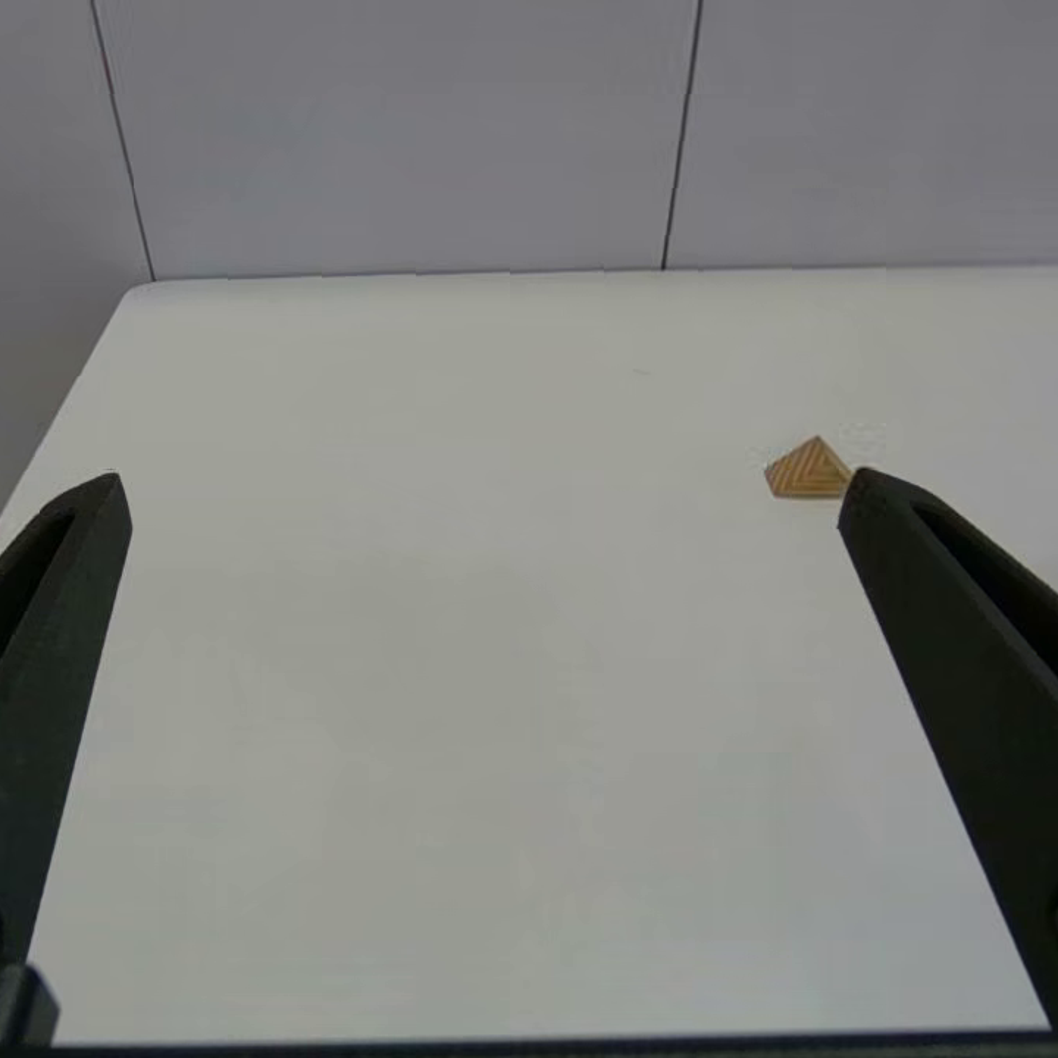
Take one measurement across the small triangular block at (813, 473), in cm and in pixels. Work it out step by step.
True size ≈ 3.7 cm
Endpoints: (779, 497), (838, 458)
Apparent size = √((838 − 779)² + (497 − 458)²) = 71 px
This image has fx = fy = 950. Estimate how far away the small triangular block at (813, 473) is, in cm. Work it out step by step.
Depth = focal length × true size ÷ apparent size = 950 × 3.7 ÷ 71 = 49.5 cm
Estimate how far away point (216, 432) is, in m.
0.571
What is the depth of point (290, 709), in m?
0.411
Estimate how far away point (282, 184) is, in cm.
69.1
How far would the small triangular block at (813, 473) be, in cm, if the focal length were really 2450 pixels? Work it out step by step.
Depth = focal length × true size ÷ apparent size = 2450 × 3.7 ÷ 71 = 127.7 cm
